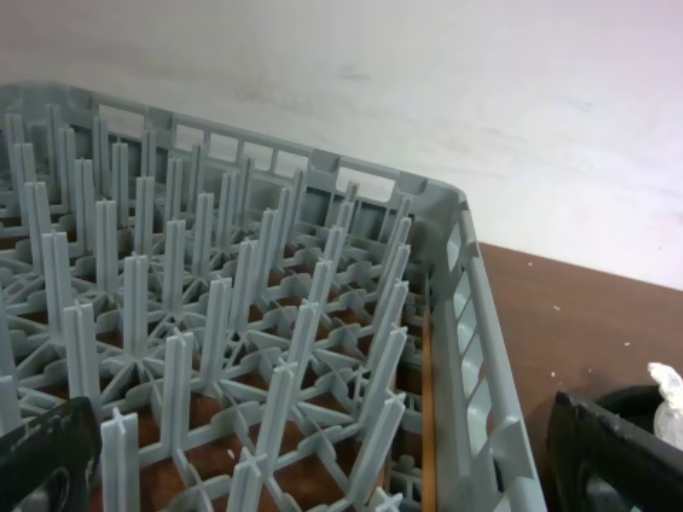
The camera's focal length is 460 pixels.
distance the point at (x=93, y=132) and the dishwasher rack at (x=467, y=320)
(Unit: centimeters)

45.4cm.

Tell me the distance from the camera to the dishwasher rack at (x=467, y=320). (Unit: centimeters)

30.9cm.

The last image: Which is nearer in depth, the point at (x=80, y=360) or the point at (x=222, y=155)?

The point at (x=80, y=360).

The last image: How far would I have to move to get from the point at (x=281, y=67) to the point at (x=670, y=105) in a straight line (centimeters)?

46.0cm.

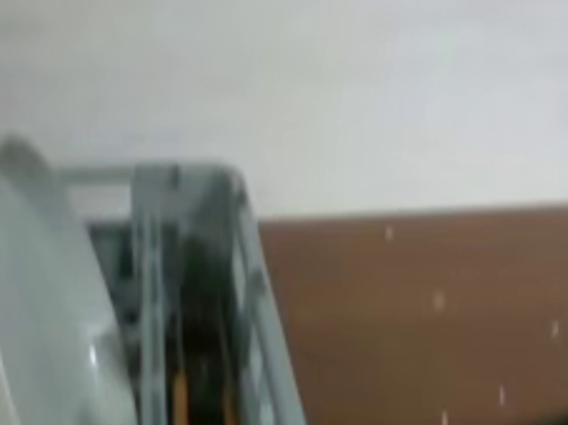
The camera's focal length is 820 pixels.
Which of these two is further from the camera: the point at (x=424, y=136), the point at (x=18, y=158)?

The point at (x=424, y=136).

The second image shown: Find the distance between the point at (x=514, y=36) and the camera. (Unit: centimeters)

66.8cm.

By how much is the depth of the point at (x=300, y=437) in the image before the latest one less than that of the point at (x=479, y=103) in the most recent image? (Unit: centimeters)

40.5cm.

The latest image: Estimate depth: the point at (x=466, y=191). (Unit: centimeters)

72.0cm.

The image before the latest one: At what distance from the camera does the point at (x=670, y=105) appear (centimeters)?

54.4cm.

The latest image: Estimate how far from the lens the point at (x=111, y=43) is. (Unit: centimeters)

60.0cm.

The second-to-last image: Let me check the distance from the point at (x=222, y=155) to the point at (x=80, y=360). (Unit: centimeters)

33.0cm.

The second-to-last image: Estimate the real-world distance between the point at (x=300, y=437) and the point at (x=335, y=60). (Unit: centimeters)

43.7cm.

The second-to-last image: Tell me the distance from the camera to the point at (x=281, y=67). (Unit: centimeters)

55.9cm.

